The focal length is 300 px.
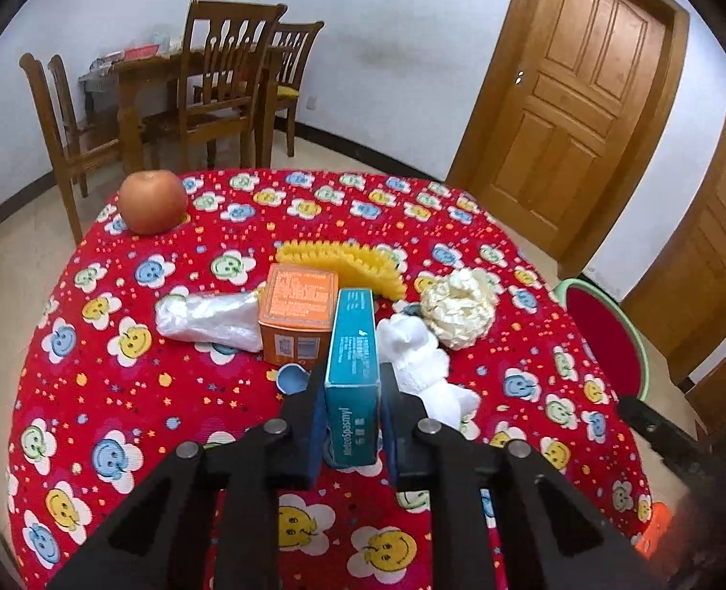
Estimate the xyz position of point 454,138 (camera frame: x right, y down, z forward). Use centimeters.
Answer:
(52.4, -89.0, 145.7)

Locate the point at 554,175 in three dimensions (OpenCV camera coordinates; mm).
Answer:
(1146, -714, 1384)

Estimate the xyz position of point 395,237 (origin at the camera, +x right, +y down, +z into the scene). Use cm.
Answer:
(3.5, -6.1, 31.1)

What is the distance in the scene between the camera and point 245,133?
1096 mm

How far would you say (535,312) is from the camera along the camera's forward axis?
11.01 inches

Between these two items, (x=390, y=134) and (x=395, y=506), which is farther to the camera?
(x=390, y=134)

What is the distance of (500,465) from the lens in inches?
2.50

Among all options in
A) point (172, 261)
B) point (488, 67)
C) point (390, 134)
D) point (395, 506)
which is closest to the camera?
point (395, 506)

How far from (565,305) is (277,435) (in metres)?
0.397

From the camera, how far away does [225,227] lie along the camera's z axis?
0.871ft

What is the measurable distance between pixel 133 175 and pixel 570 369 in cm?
47.4

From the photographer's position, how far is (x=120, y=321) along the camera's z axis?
166 mm

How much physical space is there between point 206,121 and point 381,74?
3.681ft

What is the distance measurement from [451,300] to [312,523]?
0.536 feet

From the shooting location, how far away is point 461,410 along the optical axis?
6.10 inches

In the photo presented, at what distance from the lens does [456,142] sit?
146.3cm

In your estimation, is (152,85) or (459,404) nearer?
(459,404)

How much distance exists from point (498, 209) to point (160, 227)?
6.226 ft

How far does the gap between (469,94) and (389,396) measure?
1704 mm

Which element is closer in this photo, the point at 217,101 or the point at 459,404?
the point at 459,404

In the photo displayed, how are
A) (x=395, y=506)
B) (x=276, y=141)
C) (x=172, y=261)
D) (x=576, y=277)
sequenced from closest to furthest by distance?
1. (x=395, y=506)
2. (x=172, y=261)
3. (x=576, y=277)
4. (x=276, y=141)

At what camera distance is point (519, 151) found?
144.2cm

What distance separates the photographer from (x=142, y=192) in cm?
20.7
